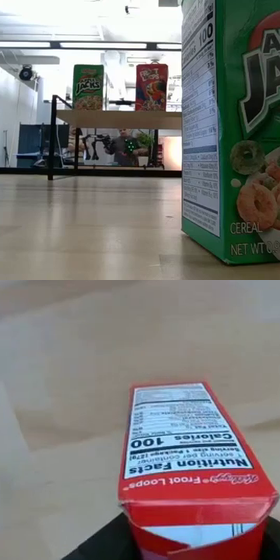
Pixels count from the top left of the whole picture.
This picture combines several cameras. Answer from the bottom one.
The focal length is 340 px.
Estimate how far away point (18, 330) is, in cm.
17.4
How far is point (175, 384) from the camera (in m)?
0.194
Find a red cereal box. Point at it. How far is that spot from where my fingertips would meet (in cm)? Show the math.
Where the fingertips would meet: pixel (195, 522), depth ≈ 11.0 cm
Red cereal box: pixel (192, 455), depth ≈ 10.0 cm
Ahead = object depth - fingertip depth = 10.0 - 11.0 = -1.0 cm
Right of the fingertips ≈ -0.2 cm
Down from the fingertips ≈ -2.1 cm
Straight-line distance = √(ahead² + right² + down²) = √((-1.0)² + (-0.2)² + (-2.1)²) = 2.3 cm
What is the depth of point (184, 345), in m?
0.186
